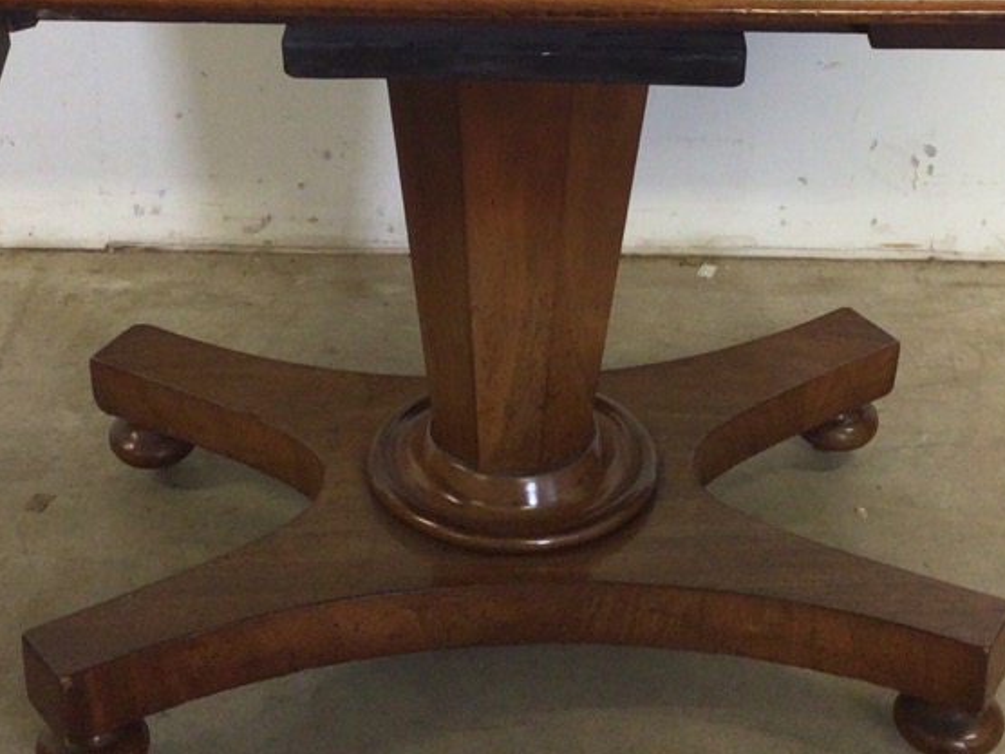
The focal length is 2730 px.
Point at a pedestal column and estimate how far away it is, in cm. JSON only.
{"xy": [514, 311], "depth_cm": 204.1}
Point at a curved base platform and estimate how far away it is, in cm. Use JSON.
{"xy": [505, 595], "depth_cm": 207.1}
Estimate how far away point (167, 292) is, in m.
2.73
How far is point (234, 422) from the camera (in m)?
2.31
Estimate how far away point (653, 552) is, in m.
2.11
